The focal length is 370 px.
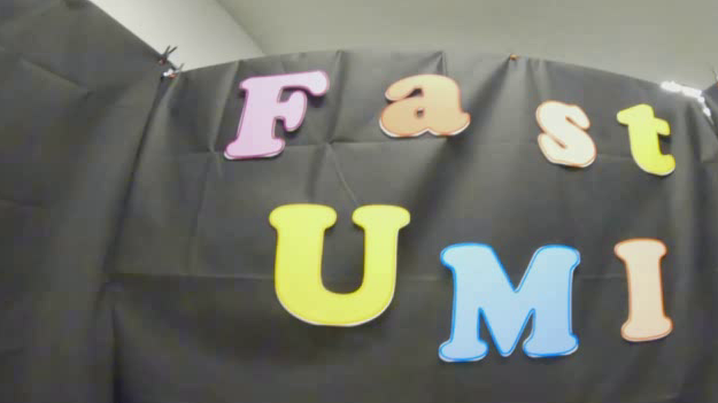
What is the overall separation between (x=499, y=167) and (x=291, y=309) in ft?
2.26

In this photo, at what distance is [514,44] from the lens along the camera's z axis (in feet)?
7.33

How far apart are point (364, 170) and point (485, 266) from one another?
16.72 inches

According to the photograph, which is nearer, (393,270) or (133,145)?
(393,270)

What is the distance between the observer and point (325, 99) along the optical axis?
1.08 meters

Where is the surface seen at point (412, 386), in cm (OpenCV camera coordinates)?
(12.5, 50.7, 77.8)

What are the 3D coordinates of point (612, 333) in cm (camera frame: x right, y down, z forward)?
(66.3, 36.3, 72.9)

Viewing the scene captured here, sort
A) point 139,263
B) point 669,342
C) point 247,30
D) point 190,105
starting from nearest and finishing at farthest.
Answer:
point 669,342
point 139,263
point 190,105
point 247,30

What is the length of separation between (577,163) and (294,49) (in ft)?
8.12

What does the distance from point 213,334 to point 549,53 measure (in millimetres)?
2719

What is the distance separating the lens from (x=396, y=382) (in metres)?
0.79

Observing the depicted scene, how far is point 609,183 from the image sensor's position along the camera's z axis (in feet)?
2.86

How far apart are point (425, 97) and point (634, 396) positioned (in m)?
1.15

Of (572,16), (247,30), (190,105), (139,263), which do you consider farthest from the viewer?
(247,30)

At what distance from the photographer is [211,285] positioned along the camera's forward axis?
0.92m

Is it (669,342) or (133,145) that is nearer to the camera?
(669,342)

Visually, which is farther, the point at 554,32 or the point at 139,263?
the point at 554,32

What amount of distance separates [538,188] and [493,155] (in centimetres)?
15.8

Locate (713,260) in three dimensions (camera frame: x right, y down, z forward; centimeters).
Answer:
(106.0, 12.7, 70.5)

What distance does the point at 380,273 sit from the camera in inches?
34.68

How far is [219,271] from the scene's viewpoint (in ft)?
3.05

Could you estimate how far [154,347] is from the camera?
0.86 meters

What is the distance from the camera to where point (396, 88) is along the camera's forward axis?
105.5 centimetres
